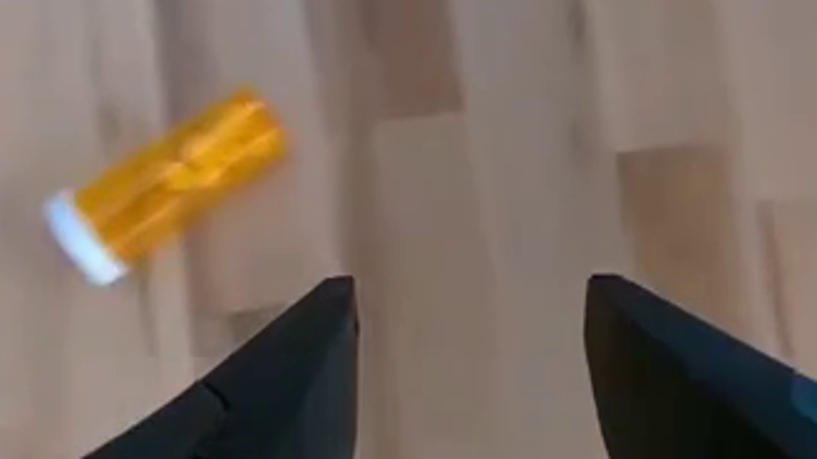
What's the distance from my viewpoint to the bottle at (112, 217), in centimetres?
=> The camera is 20.9 cm from the bottle at (112, 217).
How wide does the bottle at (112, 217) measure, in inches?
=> Somewhere near 0.9 in.
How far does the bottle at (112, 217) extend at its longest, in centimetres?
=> 6.5 cm, roughly.
